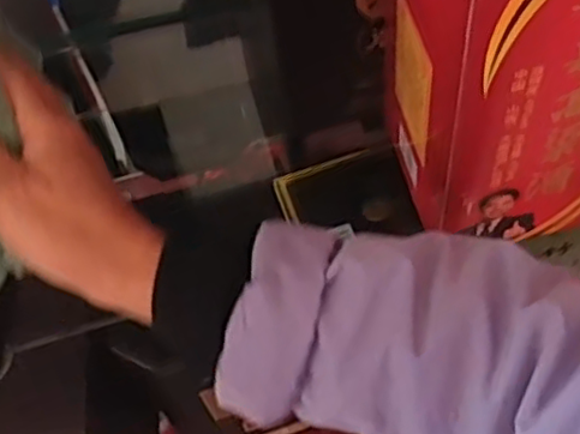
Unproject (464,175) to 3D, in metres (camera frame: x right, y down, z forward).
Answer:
(0.095, -0.022, 0.413)

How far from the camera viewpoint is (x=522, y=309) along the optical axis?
1.042 ft

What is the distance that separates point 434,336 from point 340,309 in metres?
0.042

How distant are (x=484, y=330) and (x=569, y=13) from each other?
5.61 inches

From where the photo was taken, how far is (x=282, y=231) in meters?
0.363

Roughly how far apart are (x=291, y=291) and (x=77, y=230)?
0.095 meters

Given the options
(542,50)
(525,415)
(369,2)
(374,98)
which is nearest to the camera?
(525,415)

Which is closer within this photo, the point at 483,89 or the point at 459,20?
the point at 459,20

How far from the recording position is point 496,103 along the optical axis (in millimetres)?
363

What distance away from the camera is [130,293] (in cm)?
35.7

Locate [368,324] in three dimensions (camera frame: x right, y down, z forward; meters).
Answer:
(0.035, 0.046, 0.337)

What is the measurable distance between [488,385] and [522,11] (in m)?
0.160

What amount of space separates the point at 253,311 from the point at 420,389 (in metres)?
0.079

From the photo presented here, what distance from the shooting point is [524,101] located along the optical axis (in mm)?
366

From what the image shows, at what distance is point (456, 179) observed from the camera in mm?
417

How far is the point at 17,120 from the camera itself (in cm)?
36.8

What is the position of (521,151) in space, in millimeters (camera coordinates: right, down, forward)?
(126, -35, 405)

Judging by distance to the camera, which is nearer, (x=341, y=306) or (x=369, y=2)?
(x=341, y=306)

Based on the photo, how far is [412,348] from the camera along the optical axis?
12.99 inches

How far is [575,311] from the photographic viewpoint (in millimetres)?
310

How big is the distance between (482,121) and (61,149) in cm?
19.4

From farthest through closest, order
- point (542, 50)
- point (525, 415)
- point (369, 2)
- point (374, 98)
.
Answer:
point (374, 98)
point (369, 2)
point (542, 50)
point (525, 415)
